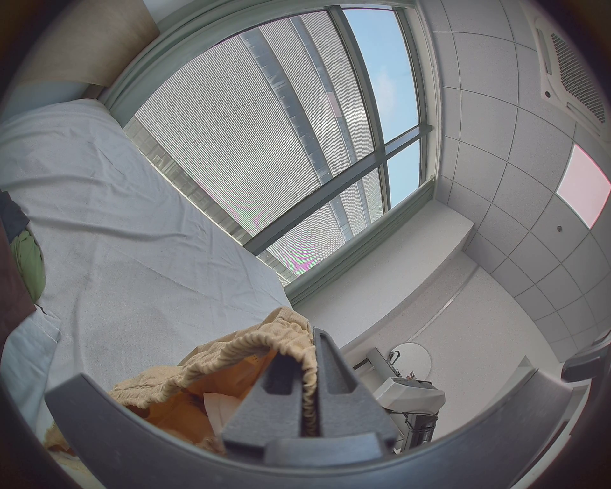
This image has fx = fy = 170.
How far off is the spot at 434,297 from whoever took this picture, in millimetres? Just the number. 2036
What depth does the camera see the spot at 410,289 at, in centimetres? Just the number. 172.9
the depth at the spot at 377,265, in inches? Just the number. 81.3
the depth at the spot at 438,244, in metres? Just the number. 1.846
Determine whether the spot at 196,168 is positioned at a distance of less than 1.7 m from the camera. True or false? true
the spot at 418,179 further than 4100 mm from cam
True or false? false
